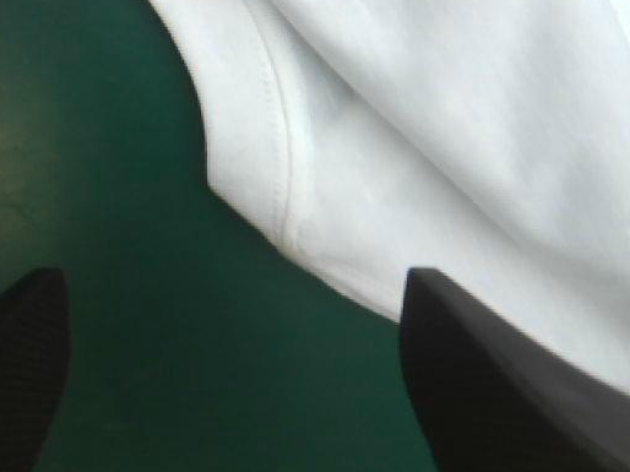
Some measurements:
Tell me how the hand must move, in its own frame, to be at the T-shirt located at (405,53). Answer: 0.041 m right, 0.041 m up, 0.048 m forward.
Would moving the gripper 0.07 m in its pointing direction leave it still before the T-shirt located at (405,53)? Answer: No.
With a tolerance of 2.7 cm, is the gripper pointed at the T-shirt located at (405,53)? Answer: No.
